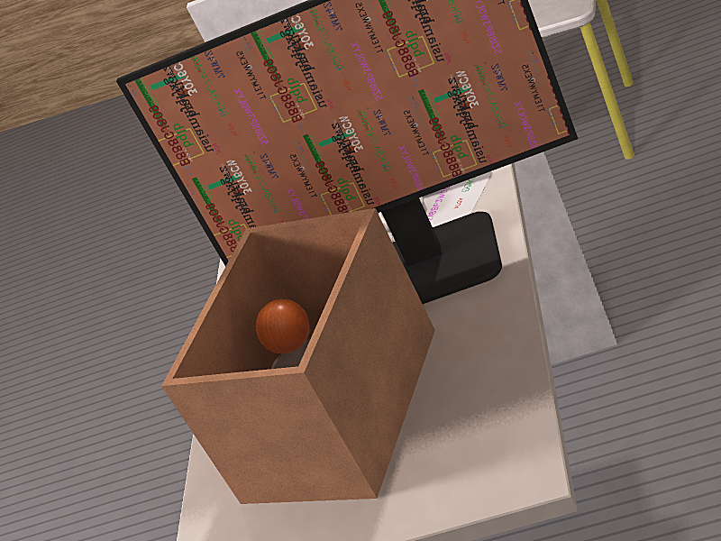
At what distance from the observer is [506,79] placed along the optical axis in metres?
1.725

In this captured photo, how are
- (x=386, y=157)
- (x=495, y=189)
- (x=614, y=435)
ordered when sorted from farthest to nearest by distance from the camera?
(x=614, y=435) → (x=495, y=189) → (x=386, y=157)

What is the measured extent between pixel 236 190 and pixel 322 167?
0.416ft

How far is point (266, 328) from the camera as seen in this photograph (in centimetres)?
164.5

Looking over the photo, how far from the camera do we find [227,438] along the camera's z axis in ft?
5.176

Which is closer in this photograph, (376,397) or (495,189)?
(376,397)

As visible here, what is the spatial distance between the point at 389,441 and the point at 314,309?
26.7cm

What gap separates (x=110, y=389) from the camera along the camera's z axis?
3.660 m

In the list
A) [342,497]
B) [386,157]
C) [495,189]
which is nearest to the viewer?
[342,497]

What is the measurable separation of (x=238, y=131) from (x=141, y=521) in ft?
5.453

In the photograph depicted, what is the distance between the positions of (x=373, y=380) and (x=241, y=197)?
37.2cm

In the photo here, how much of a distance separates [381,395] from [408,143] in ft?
1.220

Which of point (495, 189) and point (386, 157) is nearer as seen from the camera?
point (386, 157)

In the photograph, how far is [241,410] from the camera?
153.3cm

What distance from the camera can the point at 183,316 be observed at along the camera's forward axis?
380.6 centimetres

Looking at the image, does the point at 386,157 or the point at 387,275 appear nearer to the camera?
the point at 387,275

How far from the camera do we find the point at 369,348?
1.603 m

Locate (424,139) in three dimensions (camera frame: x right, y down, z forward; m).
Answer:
(0.088, -0.182, 1.773)

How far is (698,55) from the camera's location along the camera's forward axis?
3.788 m

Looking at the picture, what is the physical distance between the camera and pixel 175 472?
128.13 inches

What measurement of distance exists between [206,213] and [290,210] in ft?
0.393

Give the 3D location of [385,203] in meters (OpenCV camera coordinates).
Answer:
(0.035, -0.096, 1.831)

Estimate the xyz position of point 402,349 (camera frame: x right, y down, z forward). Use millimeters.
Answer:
(55, 104, 1684)
